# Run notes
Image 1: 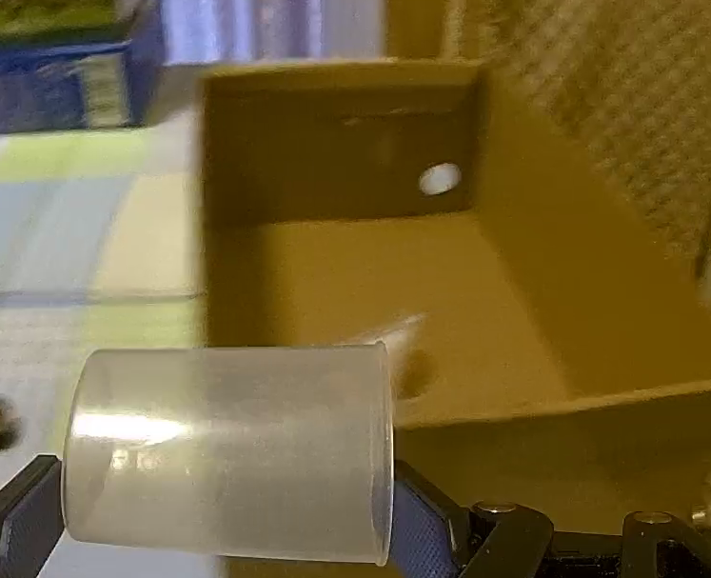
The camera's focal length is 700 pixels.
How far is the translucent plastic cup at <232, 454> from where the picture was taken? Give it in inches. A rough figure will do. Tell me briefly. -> Roughly 5 inches from the viewpoint.
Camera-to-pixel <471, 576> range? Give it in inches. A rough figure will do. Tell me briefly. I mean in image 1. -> Roughly 3 inches from the viewpoint.
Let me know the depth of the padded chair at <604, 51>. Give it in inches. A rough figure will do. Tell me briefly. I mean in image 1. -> Estimated at 32 inches.
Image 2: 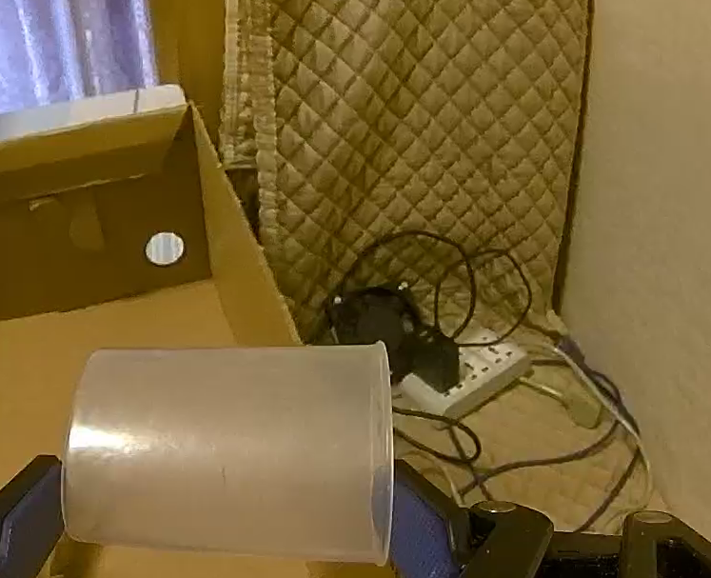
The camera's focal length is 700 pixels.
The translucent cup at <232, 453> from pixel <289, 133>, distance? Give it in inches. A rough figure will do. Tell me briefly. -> Around 25 inches, point to point.
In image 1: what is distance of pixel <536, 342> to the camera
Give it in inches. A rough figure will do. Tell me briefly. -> Looks like 18 inches.
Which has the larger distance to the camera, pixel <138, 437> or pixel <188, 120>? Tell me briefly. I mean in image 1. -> It's pixel <188, 120>.
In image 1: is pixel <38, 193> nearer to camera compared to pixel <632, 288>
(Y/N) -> N
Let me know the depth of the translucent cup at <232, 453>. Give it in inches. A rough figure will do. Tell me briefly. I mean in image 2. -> Roughly 5 inches.
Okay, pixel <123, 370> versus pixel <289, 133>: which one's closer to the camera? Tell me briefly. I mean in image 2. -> Pixel <123, 370> sits closer.
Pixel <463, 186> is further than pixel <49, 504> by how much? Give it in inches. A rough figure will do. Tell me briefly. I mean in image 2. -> Close to 28 inches.
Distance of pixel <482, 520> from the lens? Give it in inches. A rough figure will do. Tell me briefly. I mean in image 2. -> Around 4 inches.
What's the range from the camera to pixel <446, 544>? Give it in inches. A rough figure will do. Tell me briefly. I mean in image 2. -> The depth is 4 inches.
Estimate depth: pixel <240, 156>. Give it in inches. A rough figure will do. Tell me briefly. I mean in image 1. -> Its depth is about 20 inches.
